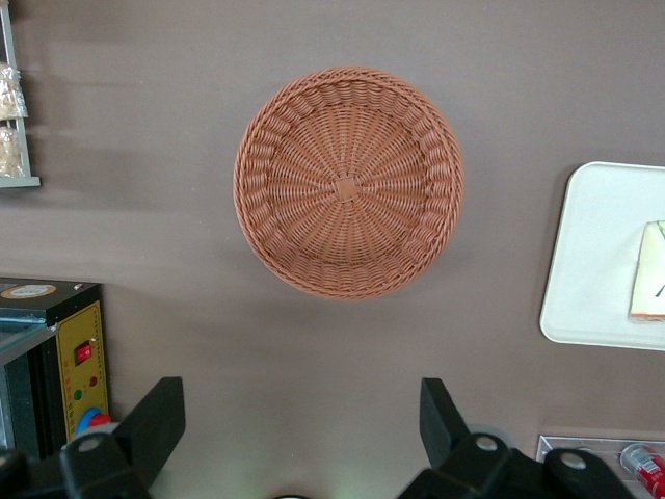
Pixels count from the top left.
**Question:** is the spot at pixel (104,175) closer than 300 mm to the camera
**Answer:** No

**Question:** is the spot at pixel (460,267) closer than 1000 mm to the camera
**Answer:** Yes

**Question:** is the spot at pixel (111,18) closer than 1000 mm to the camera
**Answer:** Yes

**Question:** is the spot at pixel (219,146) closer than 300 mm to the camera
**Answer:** No

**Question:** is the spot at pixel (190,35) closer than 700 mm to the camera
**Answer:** Yes

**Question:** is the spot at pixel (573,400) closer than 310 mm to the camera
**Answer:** No

